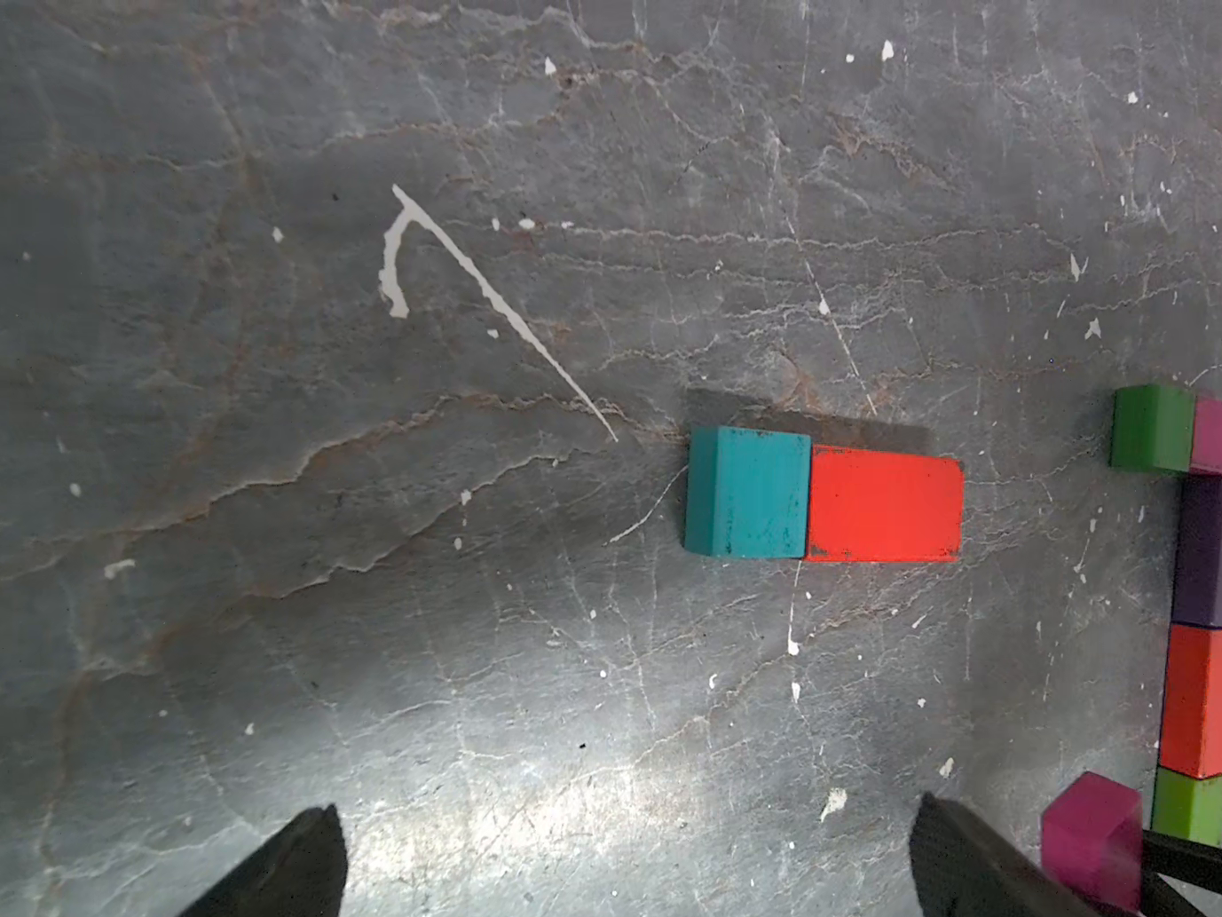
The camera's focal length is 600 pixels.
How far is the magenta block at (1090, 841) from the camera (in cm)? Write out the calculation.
Real size: about 2.8 cm
Edges: (1040, 839), (1142, 844)
Size in the image = sqrt((1142 - 1040)^2 + (844 - 839)^2) = 102 px
Distance from the camera = focal length * real size / size in the image = 600 * 2.8 / 102 = 16.5 cm
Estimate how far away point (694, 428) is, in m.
0.158
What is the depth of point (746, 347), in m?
0.164
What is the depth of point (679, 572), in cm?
15.8
